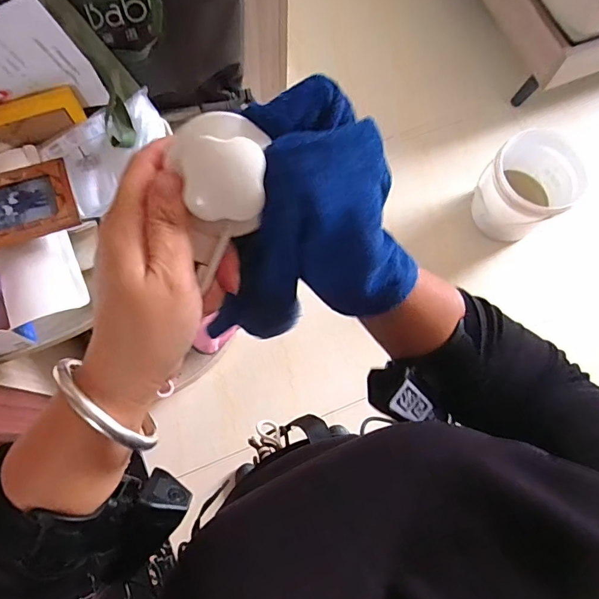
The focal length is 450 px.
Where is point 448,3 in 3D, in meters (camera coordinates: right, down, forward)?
(0.486, -0.965, 1.563)

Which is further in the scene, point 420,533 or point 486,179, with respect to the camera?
point 486,179

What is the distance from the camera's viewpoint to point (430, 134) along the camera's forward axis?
5.239ft

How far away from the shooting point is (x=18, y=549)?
21.6 cm

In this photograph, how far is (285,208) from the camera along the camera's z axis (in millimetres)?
233

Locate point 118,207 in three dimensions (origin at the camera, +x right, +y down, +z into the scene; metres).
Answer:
(-0.087, -0.044, 0.219)

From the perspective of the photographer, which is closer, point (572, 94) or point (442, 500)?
point (442, 500)

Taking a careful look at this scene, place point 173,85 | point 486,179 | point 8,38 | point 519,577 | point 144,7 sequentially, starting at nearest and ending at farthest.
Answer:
point 519,577, point 8,38, point 144,7, point 173,85, point 486,179

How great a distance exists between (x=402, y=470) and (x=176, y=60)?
2.025ft

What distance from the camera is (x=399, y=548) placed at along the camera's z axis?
0.209 m

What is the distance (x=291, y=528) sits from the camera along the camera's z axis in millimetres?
226

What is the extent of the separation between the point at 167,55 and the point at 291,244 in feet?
1.688

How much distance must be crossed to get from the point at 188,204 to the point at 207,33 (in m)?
0.510

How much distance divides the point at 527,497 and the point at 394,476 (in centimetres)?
6.4

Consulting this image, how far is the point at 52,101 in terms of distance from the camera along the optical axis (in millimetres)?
615

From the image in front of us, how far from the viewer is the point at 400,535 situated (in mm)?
214

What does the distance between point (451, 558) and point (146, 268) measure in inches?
7.65

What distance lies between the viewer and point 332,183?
229mm

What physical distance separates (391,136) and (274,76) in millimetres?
835

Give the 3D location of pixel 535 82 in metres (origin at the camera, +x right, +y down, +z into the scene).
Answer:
(0.691, -0.628, 1.379)

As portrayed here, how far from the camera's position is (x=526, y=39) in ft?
4.406

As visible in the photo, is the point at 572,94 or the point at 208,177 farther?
the point at 572,94

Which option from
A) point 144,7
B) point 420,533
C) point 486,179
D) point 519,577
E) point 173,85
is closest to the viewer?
point 519,577
